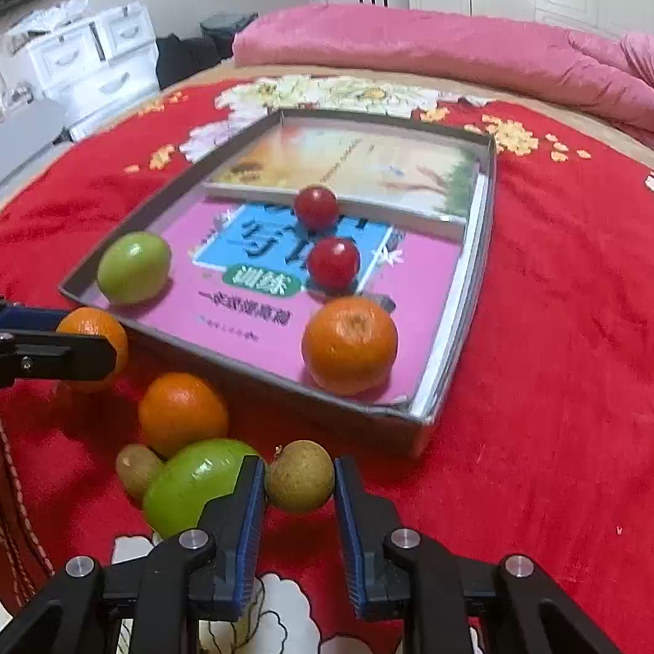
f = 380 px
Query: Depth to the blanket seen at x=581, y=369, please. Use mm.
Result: 159 mm
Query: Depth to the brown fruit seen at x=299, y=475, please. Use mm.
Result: 106 mm
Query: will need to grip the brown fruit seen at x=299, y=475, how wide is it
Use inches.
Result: 0.8 in
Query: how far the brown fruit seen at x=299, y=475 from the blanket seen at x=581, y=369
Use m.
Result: 0.160 m
